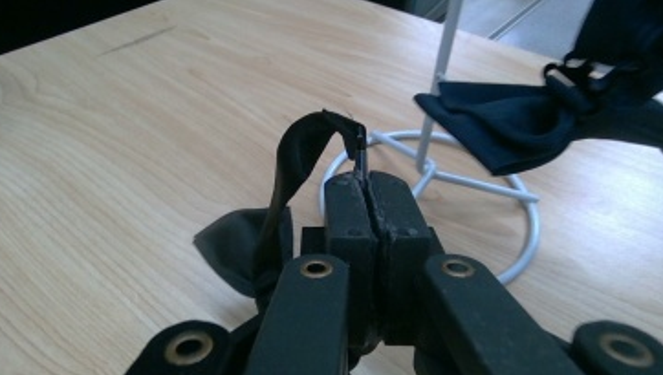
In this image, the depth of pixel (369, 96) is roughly 0.341 m.
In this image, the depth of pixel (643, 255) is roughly 0.231 m.
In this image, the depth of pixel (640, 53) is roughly 0.114 m.
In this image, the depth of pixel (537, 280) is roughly 0.218 m.
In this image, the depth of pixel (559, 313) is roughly 0.205 m.
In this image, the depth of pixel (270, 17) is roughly 0.452 m.
